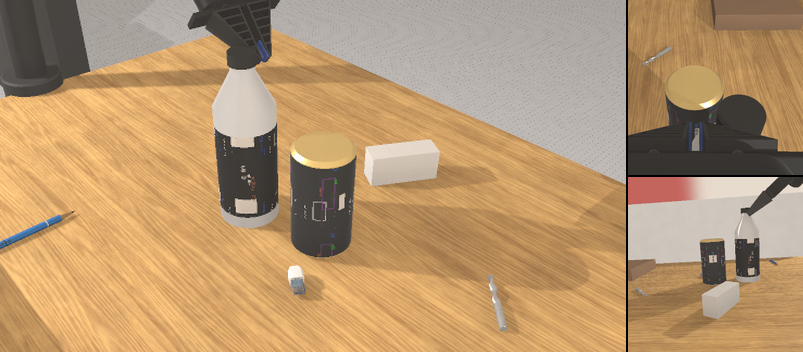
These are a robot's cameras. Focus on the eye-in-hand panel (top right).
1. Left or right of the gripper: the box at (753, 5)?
Confirmed: right.
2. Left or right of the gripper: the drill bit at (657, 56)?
Confirmed: left.
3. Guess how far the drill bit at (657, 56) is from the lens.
The camera is 19.0in from the drill bit at (657, 56).
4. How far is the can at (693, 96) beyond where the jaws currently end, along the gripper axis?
3.8in ahead.
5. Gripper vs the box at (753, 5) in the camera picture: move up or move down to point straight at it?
Up, in the camera frame.
